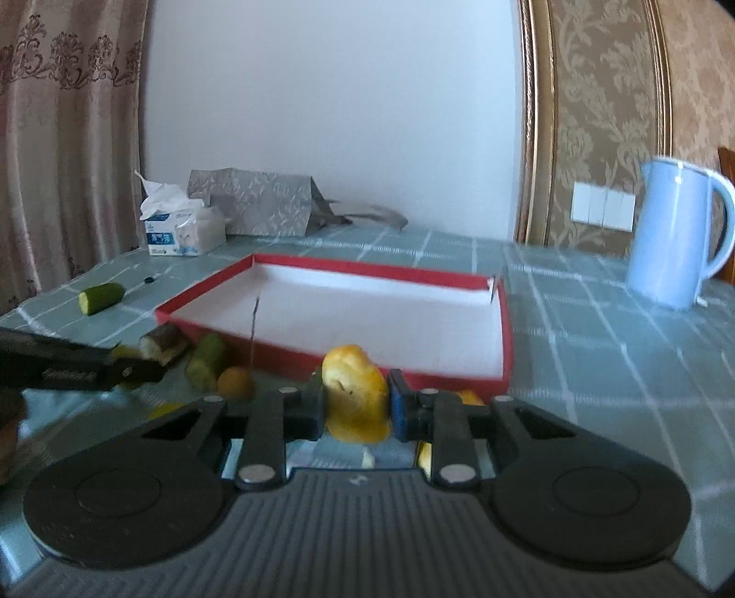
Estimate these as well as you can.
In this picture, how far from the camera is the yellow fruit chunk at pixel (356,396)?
Around 4.6 inches
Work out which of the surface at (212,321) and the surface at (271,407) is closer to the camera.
The surface at (271,407)
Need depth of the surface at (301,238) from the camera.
Around 24.8 inches
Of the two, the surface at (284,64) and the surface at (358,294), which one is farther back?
The surface at (284,64)
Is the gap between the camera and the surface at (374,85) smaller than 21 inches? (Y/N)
N
